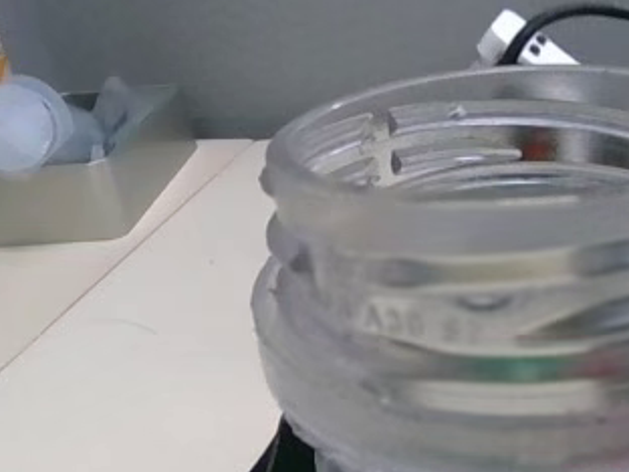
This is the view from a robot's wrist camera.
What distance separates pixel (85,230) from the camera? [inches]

21.4

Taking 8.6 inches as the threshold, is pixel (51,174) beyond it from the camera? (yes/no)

Yes.

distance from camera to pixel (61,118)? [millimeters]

529

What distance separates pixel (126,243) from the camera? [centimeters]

54.0

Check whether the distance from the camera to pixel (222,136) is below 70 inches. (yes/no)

Yes.

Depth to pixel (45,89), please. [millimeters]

530

